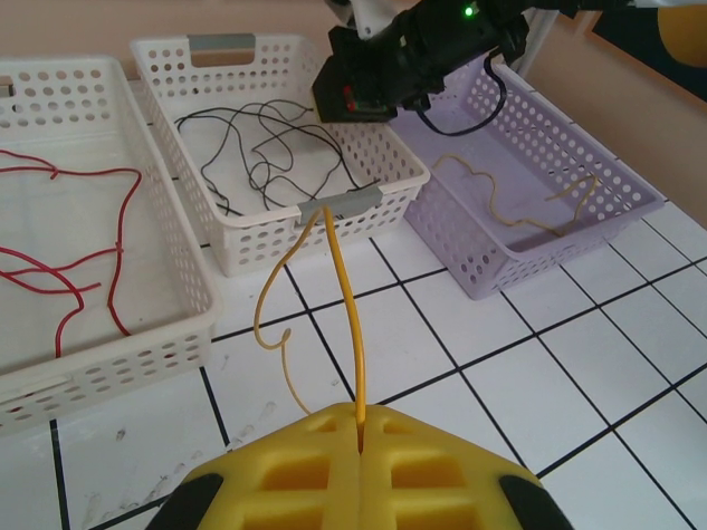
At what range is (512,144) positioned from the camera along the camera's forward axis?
630 millimetres

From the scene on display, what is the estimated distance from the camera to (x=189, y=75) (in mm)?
513

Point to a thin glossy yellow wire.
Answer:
(351, 298)

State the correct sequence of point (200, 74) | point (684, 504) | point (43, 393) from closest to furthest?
point (43, 393) → point (684, 504) → point (200, 74)

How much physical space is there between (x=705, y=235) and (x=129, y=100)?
2.418 ft

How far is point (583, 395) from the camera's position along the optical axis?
0.40m

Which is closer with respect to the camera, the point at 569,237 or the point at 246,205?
the point at 569,237

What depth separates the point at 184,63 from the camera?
502mm

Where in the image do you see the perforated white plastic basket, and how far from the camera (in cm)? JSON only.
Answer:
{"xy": [275, 233], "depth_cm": 36.8}

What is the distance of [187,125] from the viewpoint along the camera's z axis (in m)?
0.52

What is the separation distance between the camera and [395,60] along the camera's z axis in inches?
13.34

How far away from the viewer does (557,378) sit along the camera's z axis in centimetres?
40.2

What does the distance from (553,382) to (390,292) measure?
0.17 m

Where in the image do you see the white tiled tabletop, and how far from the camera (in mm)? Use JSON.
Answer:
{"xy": [498, 387], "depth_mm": 383}

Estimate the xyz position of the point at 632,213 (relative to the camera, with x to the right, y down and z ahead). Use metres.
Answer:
(0.293, -0.054, 0.462)

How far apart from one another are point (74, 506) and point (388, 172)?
0.38 m

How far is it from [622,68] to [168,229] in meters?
0.76

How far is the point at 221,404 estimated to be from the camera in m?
0.32

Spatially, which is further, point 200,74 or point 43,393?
point 200,74

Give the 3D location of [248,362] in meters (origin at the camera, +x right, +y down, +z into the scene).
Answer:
(-0.083, 0.077, 0.348)
